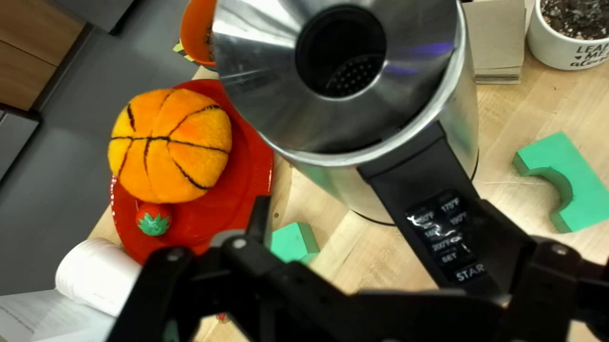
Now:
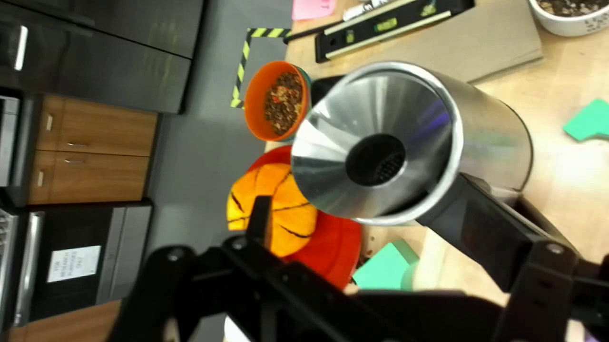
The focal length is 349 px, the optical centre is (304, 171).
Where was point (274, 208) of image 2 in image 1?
[175, 139]
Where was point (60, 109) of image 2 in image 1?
out of view
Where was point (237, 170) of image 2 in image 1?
hidden
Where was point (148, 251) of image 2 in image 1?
[14, 171]
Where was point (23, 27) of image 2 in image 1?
out of view
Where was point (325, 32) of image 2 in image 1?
out of view
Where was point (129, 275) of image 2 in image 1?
out of view
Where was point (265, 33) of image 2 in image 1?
out of view
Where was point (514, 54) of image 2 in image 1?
[493, 63]
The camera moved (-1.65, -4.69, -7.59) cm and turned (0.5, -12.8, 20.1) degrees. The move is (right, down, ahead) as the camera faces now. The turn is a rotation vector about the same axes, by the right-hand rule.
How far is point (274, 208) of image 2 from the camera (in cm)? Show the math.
In image 1: (175, 139)
Lens distortion: small
Corrected for the turn = (175, 139) rotated by (-0.5, 12.8, -20.1) degrees = (254, 174)
Disparity in y = 174 - 208 = -34 px
Pixels from centre = 174 - 171 = 3 px
Depth = (focal length * move down - pixels from centre * move ahead) / disparity = (349 * (-4.69) - 3 * (-7.59)) / (-34) = (-1636.81 - (-22.77)) / (-34) = -1614.04 / (-34) = 47.5 cm
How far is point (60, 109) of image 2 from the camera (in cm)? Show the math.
In image 1: out of view, so can't triangulate
Estimated depth: about 202.7 cm
